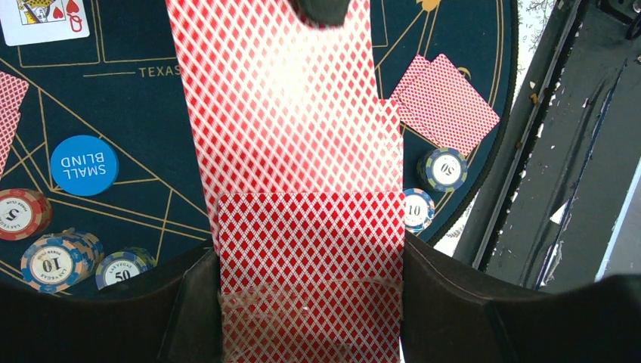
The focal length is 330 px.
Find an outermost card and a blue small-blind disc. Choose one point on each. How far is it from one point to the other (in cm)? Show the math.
Outermost card: at (38, 20), depth ≈ 26.3 cm
Blue small-blind disc: at (83, 156), depth ≈ 26.4 cm
Gap in the image plane ≈ 11.6 cm
Depth gap = 26.4 - 26.3 = 0.1 cm
Total distance = √(gap in the image plane² + depth gap²) = √(11.6² + 0.1²) = 11.6 cm
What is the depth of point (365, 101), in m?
0.106
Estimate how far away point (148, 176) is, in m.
0.276
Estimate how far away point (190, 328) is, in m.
0.081
